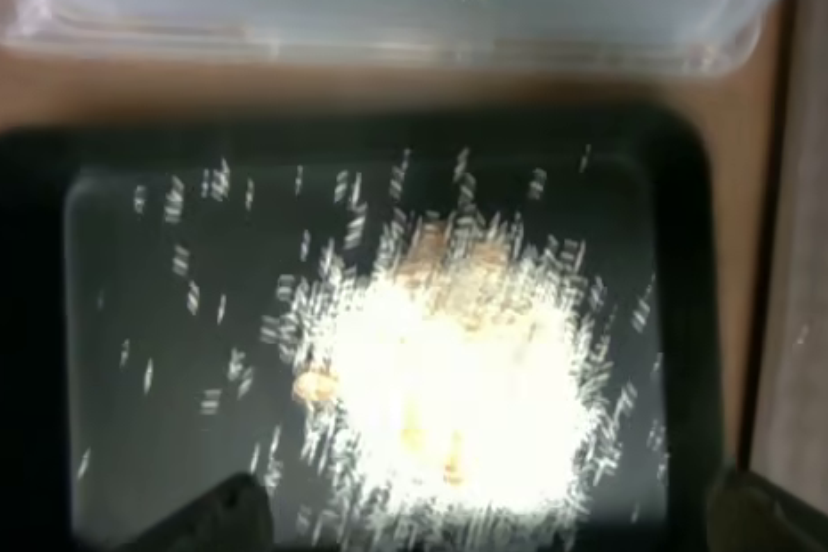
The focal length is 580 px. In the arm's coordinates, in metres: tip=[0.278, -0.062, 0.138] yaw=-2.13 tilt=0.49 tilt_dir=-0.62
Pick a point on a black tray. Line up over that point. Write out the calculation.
Black tray: at (16, 330)
Where the gripper would land: (469, 390)
Error right in the image ≈ -0.173 m
Error up in the image ≈ 0.022 m
Image right, in the arm's axes = (cos(yaw), sin(yaw)) = (cos(-2.13), sin(-2.13)) = (-0.531, -0.848)
Image up, in the arm's axes = (-sin(yaw), cos(yaw)) = (0.848, -0.531)
Move = error right × image right + error up × image up = -0.173 × (-0.531, -0.848) + 0.022 × (0.848, -0.531) = (0.111, 0.135) m
Goal = tip + move = (0.278, -0.062) + (0.111, 0.135) = (0.389, 0.073) m
Distance to move = √(0.111² + 0.135²) = 0.175 m
Lined up to begin with (within 0.02 m)? 0.175 ≥ 0.02, so no
